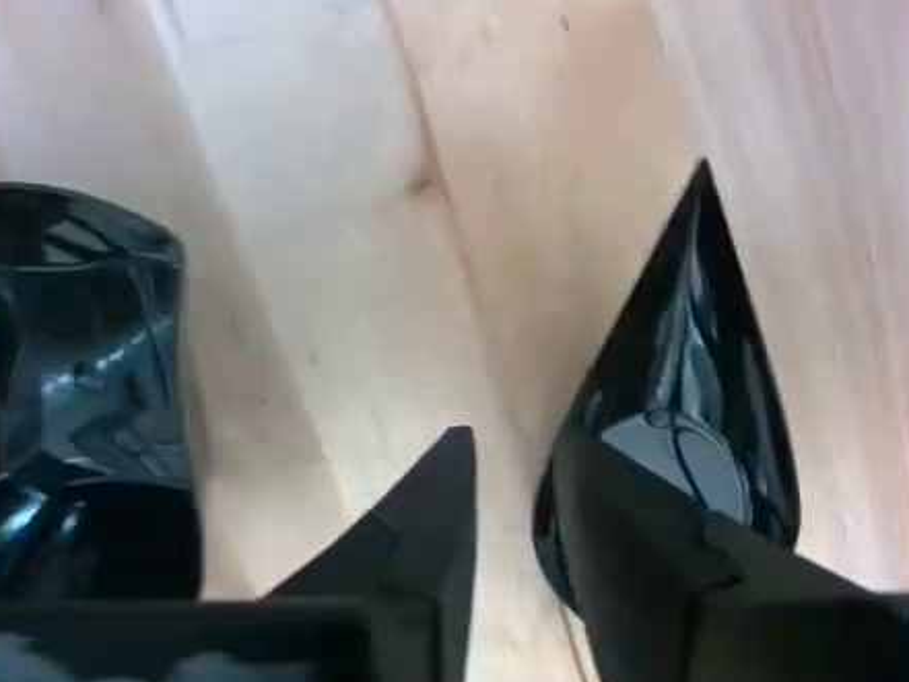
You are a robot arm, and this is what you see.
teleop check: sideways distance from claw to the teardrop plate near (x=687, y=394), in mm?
32 millimeters right
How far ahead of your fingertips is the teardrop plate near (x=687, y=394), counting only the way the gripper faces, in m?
0.021 meters
